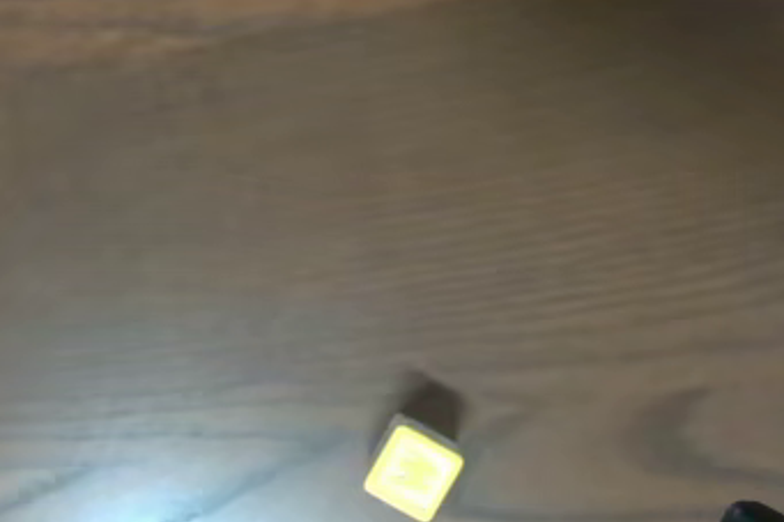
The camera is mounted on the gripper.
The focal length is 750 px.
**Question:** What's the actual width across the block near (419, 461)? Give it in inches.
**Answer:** About 1.2 in

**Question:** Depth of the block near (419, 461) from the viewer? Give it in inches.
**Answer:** About 11.8 in

